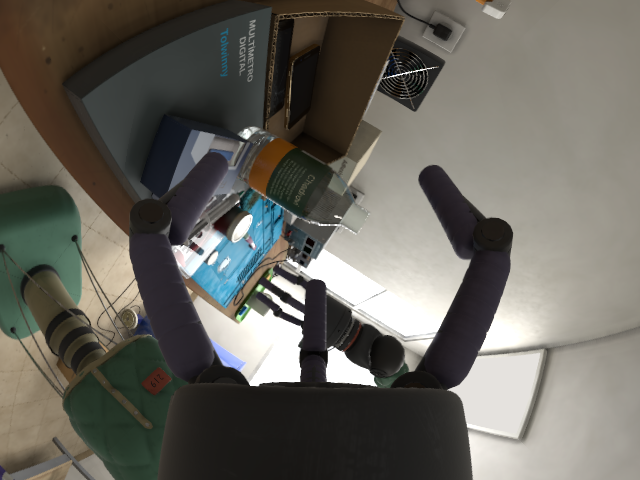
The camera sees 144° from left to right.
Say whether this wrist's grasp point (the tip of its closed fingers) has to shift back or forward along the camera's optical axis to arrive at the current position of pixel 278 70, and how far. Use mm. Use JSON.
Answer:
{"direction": "forward", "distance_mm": 127}

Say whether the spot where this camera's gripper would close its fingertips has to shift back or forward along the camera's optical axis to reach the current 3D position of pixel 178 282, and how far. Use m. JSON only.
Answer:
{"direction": "back", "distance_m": 0.068}

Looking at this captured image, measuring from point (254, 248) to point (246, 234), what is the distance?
117 millimetres

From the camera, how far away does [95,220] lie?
819 mm

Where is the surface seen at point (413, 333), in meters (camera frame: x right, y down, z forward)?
(0.898, 0.898, 2.222)

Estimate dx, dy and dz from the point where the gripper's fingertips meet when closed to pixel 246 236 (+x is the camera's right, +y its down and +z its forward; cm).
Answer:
(-15.2, 0.5, 38.1)

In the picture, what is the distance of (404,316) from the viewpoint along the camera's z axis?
2011mm

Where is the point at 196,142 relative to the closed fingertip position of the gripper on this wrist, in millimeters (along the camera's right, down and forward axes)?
(-77, -47, 7)

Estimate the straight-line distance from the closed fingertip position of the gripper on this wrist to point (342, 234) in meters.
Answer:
1.310

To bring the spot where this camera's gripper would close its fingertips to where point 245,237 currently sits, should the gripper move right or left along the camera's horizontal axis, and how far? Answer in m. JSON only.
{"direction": "left", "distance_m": 0.154}

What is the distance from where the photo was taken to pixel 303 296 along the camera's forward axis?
257.7 cm

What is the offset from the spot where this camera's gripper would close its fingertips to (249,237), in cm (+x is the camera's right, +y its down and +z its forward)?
(-15.1, 0.7, 39.9)

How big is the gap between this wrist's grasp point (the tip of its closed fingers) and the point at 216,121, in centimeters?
13.1

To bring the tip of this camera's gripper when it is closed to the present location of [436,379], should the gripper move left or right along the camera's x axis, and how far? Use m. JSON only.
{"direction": "right", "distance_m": 0.027}

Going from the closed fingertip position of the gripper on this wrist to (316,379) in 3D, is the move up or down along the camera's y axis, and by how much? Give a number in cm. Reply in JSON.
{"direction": "down", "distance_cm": 7.9}

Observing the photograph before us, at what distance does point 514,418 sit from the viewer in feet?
3.100

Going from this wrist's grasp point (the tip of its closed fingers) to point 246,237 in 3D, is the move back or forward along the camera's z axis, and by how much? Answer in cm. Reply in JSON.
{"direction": "forward", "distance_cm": 38.4}

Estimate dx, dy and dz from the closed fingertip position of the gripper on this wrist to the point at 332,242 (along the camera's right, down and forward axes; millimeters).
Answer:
(77, 28, 1441)
